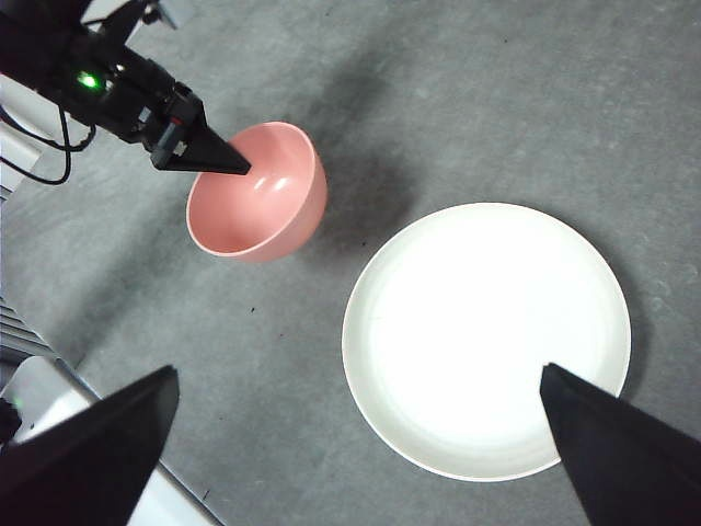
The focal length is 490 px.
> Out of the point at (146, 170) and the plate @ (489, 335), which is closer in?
plate @ (489, 335)
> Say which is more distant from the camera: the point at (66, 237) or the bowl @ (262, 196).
point at (66, 237)
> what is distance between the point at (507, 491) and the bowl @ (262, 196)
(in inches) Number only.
12
